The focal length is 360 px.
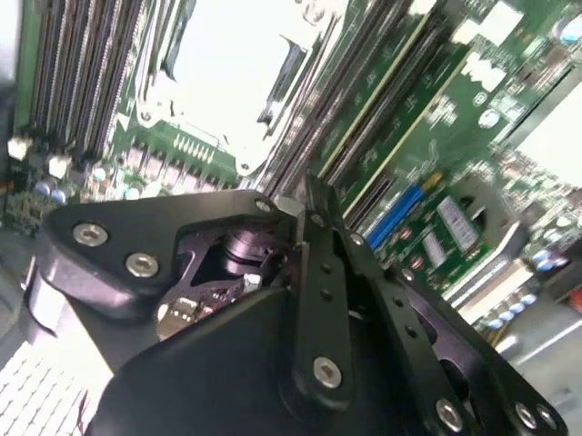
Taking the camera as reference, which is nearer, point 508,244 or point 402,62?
point 508,244

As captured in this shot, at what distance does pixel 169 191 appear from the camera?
8.14 inches

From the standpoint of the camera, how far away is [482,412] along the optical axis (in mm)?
83

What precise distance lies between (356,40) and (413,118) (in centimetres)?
4.4

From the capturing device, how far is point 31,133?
7.17 inches

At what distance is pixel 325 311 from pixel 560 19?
16.5 cm

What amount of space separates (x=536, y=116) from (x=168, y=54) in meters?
0.172

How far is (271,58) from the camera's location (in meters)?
0.159

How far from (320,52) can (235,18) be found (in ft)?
0.127

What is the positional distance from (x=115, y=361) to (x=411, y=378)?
0.055m

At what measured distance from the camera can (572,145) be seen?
0.554 feet

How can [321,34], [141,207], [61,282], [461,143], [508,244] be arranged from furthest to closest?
[461,143]
[321,34]
[508,244]
[141,207]
[61,282]

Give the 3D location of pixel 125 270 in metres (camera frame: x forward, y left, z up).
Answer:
(0.068, 0.031, -0.010)

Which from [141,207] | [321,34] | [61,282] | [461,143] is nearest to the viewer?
[61,282]

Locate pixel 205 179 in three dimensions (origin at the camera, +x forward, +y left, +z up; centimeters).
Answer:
(20.1, 4.7, 2.0)

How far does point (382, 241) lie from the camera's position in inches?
8.12

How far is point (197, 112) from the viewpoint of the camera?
0.175m

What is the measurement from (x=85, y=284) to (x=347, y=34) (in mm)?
144

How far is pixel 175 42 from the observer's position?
6.21 inches

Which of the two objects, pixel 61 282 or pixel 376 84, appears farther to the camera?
pixel 376 84

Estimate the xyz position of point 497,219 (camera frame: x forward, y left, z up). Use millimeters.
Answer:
(138, -81, -1)

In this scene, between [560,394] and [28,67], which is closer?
[28,67]

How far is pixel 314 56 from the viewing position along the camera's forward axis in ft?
0.526
